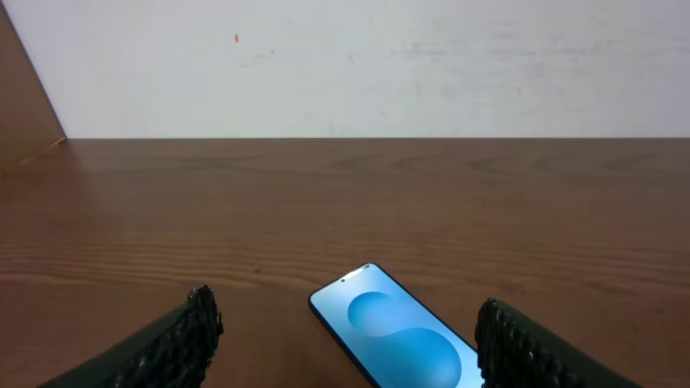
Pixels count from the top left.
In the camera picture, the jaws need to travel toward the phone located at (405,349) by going down.
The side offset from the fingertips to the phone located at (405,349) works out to 0.04 meters right.
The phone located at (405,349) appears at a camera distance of 0.26 meters.
